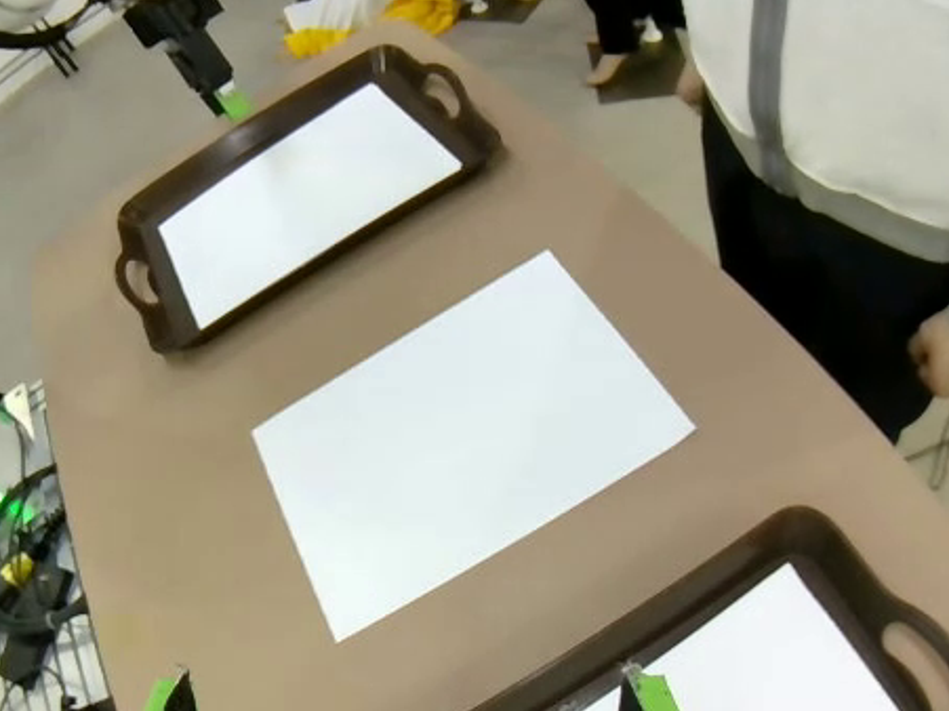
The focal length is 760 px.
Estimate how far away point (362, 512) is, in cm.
57.0
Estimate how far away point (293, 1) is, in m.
2.791
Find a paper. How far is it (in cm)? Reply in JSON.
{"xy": [512, 404], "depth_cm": 56.6}
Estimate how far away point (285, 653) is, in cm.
54.0
